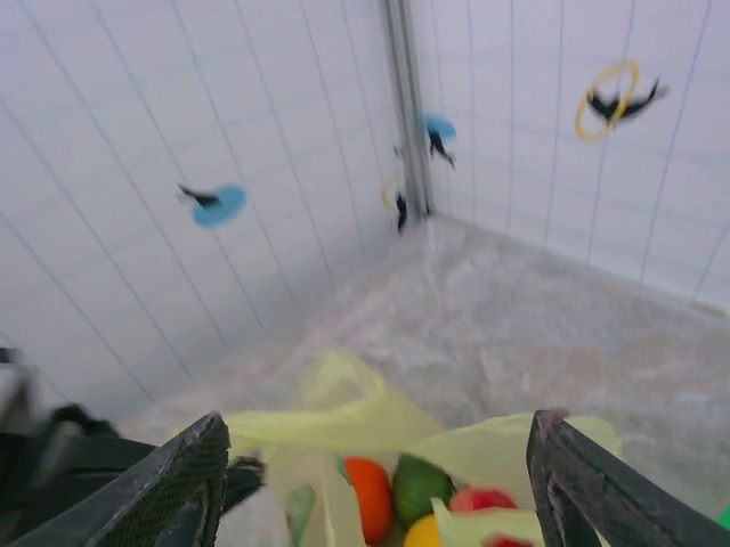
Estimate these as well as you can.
Which way, and how far, should the hand shift sideways to be centered on the red-and-yellow strawberry-like fruit at x=470, y=500?
[A] 79mm left
[B] 79mm right

B

How much further along its pointing direction must the tool tip go to reach the level of the yellow lemon at x=424, y=527?
[A] 345mm
[B] 160mm
[C] 74mm

B

Is the green fruit at x=419, y=481 positioned to the left or right of the gripper in this frame?
[A] right
[B] left

A

